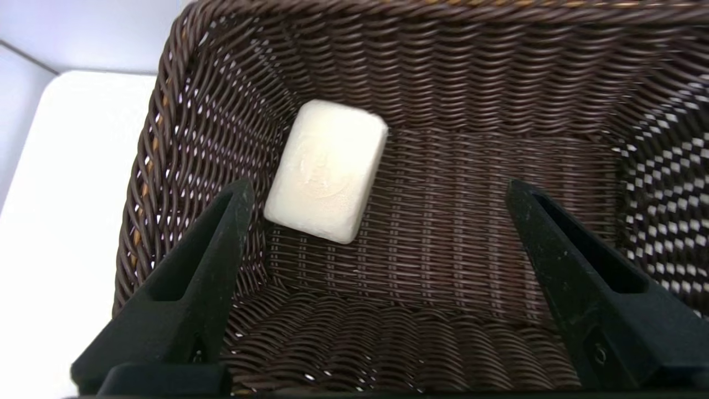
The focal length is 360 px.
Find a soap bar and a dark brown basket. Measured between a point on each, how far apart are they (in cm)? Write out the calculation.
Soap bar: pixel (316, 203), depth ≈ 23.5 cm
Dark brown basket: pixel (540, 92), depth ≈ 20.8 cm
Offset across the image ≈ 14.9 cm
Depth offset = 23.5 − 20.8 = 2.7 cm
Straight-line distance = √(offset across the image² + depth offset²) = √(14.9² + 2.7²) = 15.1 cm
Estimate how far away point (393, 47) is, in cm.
19.4
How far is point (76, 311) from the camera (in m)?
0.287
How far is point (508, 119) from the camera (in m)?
0.235
